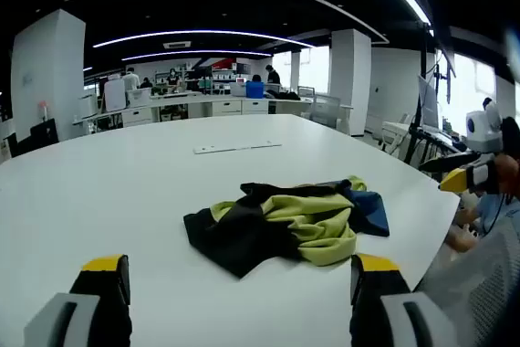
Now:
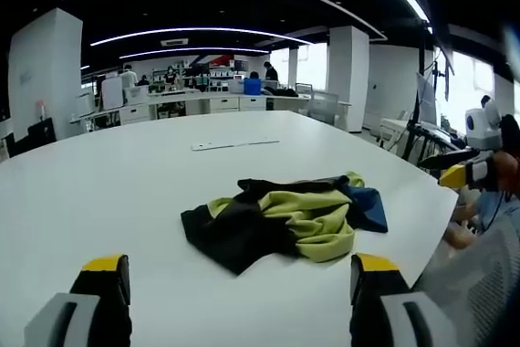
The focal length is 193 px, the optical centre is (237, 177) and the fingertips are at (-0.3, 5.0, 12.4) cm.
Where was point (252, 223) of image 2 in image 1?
[254, 227]
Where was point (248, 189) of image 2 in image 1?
[251, 193]
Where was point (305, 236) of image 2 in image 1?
[307, 239]
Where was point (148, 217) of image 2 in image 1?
[150, 220]
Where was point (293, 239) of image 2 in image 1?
[295, 243]
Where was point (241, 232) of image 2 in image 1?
[244, 236]
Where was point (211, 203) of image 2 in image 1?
[213, 206]
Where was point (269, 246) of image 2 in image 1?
[271, 249]
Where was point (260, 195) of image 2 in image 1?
[263, 199]
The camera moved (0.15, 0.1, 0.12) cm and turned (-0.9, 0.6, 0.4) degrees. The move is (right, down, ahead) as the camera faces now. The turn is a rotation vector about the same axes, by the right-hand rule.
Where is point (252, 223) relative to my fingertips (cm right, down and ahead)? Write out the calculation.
In image 1: (254, 227)
Lens distortion: small
Without the rotation = (254, 227) rotated by (0.9, -0.6, -0.4) degrees = (252, 224)
Parallax in y = 224 - 223 = 1 px, too small to triangulate
Depth by eye ≈ 23.6 cm
Right of the camera ≈ 1.8 cm
Down from the camera ≈ 5.8 cm
Offset = (right, down, depth) - fingertips = (1.8, 5.8, 23.6) - (-0.3, 5.0, 12.4) = (2.1, 0.8, 11.2) cm
Between the fingers? no
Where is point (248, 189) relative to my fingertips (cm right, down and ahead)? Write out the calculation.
In image 1: (251, 193)
Lens distortion: small
Without the rotation = (251, 193) rotated by (0.9, -0.6, -0.4) degrees = (249, 190)
Parallax in x = 249 - 248 = 1 px, too small to triangulate
Depth by eye ≈ 27.8 cm
Right of the camera = (x - centre x) * depth / focal length = (248 - 237) * 27.8 / 193 = 1.6 cm
Down from the camera = (y - centre y) * depth / focal length = (189 - 177) * 27.8 / 193 = 1.7 cm
Offset = (right, down, depth) - fingertips = (1.6, 1.7, 27.8) - (-0.3, 5.0, 12.4) = (1.9, -3.3, 15.4) cm
Between the fingers? no
